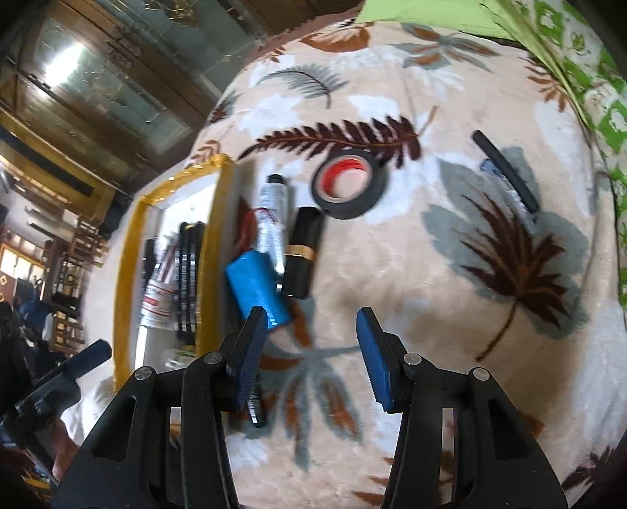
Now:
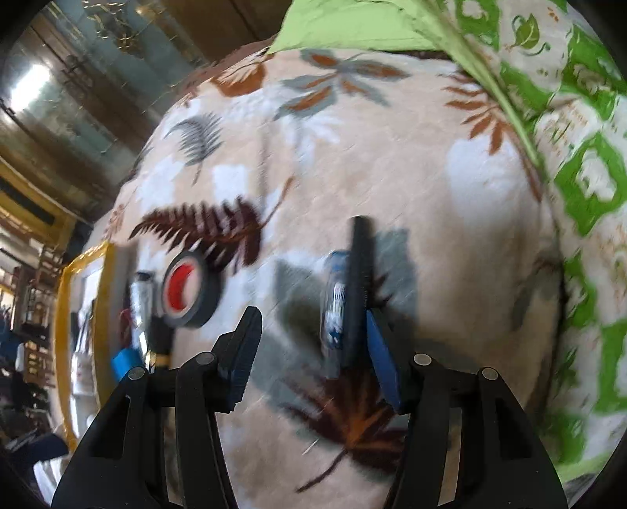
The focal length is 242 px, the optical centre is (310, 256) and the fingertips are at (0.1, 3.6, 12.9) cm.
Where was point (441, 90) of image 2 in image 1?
[523, 68]
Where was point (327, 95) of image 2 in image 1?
[439, 58]
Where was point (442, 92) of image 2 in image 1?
[523, 69]
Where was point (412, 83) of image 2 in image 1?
[502, 60]
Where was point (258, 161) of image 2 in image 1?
[402, 92]
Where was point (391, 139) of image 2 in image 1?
[498, 94]
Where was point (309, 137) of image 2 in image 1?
[439, 83]
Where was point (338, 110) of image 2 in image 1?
[455, 69]
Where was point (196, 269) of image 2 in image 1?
[361, 162]
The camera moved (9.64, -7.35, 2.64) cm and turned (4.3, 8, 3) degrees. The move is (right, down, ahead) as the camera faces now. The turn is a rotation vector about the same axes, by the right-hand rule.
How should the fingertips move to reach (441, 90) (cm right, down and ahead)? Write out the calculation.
Same point in image 1: (523, 68)
Lens distortion: too large to triangulate
Estimated depth ≈ 13.6 cm
Right of the camera ≈ 10.3 cm
Down from the camera ≈ -13.0 cm
Offset = (right, down, depth) - fingertips = (10.3, -13.0, 13.6) - (0.1, 3.6, 12.9) = (10.2, -16.6, 0.7) cm
If I closed now, would that point be between the fingertips? no
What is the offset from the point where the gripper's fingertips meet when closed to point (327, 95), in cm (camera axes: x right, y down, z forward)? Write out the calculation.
Same point in image 1: (439, 58)
Lens distortion: too large to triangulate
Estimated depth ≈ 18.6 cm
Right of the camera ≈ 1.5 cm
Down from the camera ≈ -14.8 cm
Offset = (right, down, depth) - fingertips = (1.5, -14.8, 18.6) - (0.1, 3.6, 12.9) = (1.4, -18.4, 5.7) cm
If I closed now, would that point be between the fingertips? no
